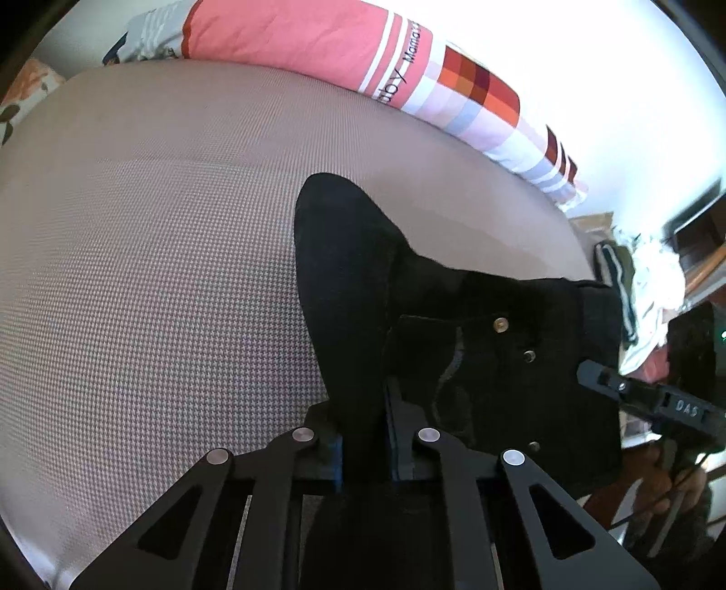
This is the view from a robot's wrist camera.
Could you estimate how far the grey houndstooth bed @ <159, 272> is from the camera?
approximately 14.0 centimetres
